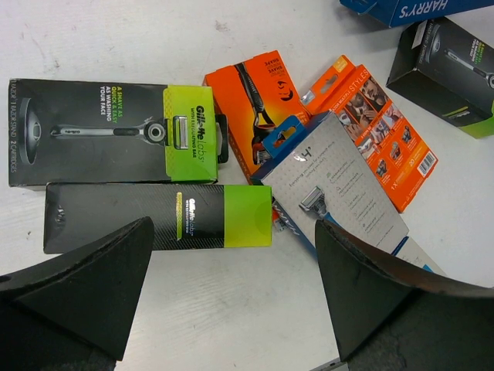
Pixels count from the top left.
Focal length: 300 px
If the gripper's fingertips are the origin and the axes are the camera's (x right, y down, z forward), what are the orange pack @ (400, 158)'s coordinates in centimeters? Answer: 20.7, -5.6, 24.4
